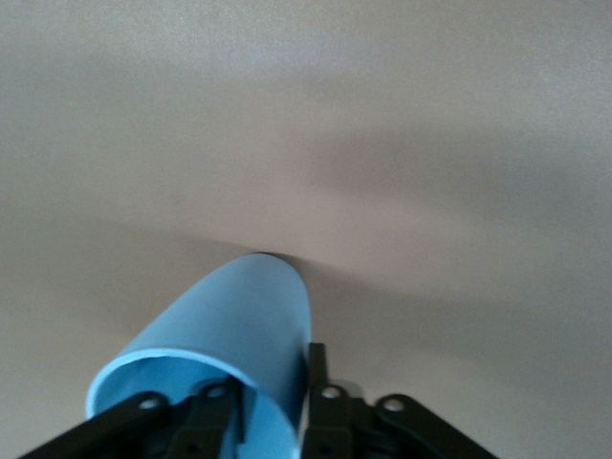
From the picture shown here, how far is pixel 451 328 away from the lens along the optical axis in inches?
8.61

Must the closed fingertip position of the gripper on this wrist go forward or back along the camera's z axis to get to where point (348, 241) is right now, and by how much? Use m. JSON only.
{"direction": "forward", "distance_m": 0.043}

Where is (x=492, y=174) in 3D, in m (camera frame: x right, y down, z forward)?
(0.092, -0.028, 0.184)

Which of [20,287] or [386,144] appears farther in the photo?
[20,287]

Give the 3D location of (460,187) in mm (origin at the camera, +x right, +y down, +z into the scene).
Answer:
(78, -22, 189)

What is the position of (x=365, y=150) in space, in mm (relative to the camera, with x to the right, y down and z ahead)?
(29, -41, 187)

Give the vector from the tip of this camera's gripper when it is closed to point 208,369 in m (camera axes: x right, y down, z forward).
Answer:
(-0.038, 0.008, 0.017)

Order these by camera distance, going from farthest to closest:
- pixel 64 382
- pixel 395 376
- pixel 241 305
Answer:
pixel 64 382
pixel 395 376
pixel 241 305

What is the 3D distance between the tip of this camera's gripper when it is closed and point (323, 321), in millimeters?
66

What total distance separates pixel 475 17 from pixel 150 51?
15.4 cm

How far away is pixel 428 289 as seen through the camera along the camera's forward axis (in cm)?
21.1

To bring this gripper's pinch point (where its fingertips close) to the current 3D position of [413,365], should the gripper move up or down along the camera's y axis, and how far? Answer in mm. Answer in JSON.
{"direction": "down", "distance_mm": 25}

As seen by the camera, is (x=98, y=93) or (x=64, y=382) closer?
(x=98, y=93)

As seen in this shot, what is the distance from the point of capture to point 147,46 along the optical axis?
182 millimetres

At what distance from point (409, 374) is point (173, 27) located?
23.6 centimetres

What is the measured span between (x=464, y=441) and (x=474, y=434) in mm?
186

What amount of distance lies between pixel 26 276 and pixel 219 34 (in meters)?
0.20

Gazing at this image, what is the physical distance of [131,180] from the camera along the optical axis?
0.684 ft

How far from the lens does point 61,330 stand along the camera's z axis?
25.5cm

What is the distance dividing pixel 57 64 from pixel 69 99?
1.7 centimetres

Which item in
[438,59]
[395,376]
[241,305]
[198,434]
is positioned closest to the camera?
[198,434]

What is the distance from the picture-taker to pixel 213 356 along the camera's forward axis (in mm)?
114

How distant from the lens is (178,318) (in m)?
0.13

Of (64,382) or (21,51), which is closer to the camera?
(21,51)

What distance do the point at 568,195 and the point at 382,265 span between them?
3.90 inches

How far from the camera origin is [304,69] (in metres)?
0.18

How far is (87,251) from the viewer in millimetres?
229
